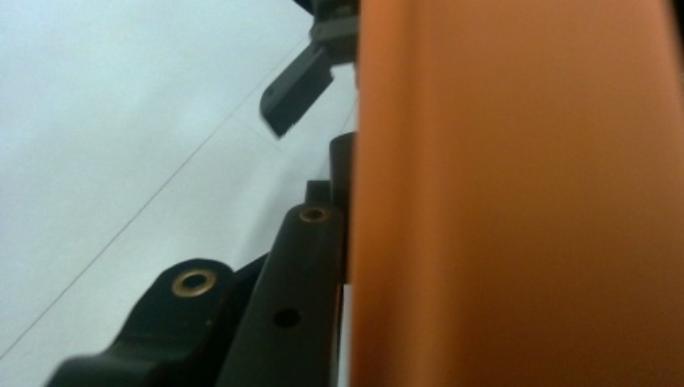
(1) checking depth order, the point at (233, 99) or the point at (97, 150) nearer the camera?
Solution: That would be the point at (97, 150).
(2) Distance of the point at (121, 16) from the lens? A rough figure will do.
Solution: 28 centimetres or so.
(3) For this image, determine the depth of the point at (241, 160). A rough figure will do.
Solution: Around 28 centimetres.
(4) depth check: the point at (208, 58) vs the point at (97, 37), which is farther
Solution: Looks like the point at (208, 58).
